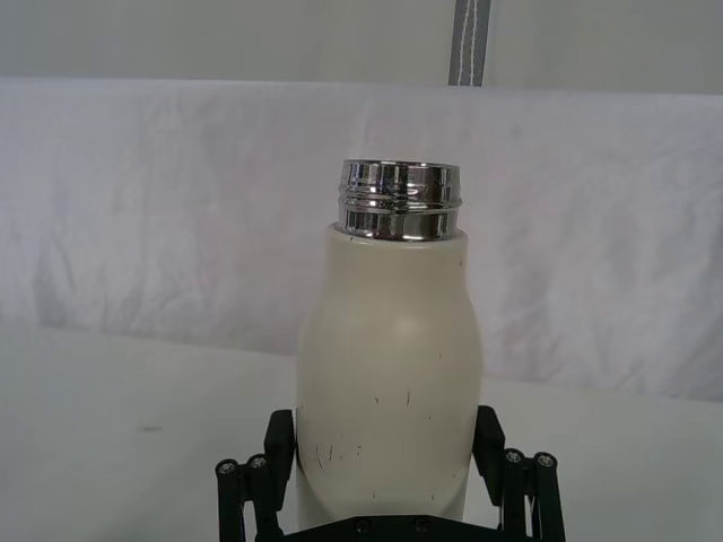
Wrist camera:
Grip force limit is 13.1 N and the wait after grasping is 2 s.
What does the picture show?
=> A scuffed cream bottle with a shiny metal threaded neck stands between black gripper fingers, with a white surface and white cloth behind it.
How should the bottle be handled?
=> Grip it evenly on both sides of its body and keep it upright, since no cap is visible on its threaded neck.
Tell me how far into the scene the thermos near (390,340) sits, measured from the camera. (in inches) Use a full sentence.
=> The depth of the thermos near (390,340) is 5.2 inches.
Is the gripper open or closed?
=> The gripper is open, with its fingers spread on either side of a cream bottle.
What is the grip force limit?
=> 13.1 N
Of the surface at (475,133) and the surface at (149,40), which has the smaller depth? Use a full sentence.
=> Weighing the surface at (475,133) against the surface at (149,40) for camera distance, the nearer is the surface at (475,133).
